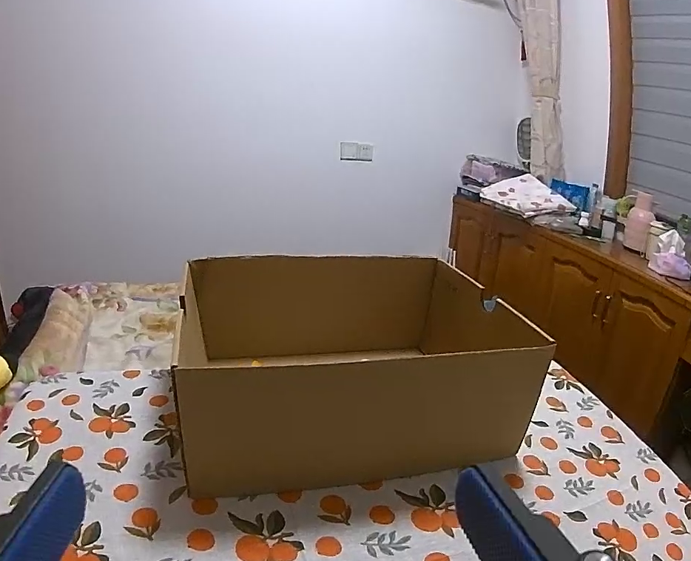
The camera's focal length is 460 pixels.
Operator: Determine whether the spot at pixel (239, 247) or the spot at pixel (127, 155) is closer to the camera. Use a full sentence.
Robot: Of the spot at pixel (239, 247) and the spot at pixel (127, 155), the shallower in depth is the spot at pixel (127, 155).
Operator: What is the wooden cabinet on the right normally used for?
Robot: It is normally used for storing household items.
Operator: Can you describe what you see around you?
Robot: A brown cardboard box sits on a surface covered with a white cloth printed with orange fruit and leaves. Behind it are a floral-patterned fabric surface and a plain pale wall, and on the right is a wooden cabinet with many items on top. Parts of your gripper show at the bottom of the view.
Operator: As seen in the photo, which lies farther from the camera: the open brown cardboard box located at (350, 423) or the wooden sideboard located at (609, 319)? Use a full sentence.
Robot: Of the two, the open brown cardboard box located at (350, 423) and the wooden sideboard located at (609, 319), the farther is the wooden sideboard.
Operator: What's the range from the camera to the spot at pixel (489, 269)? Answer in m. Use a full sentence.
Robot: The spot at pixel (489, 269) appears at a camera distance of 2.18m.
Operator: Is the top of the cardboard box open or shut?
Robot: The top of the cardboard box is open.
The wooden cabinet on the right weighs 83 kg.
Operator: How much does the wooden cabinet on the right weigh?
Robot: The wooden cabinet weighs 83 kg.
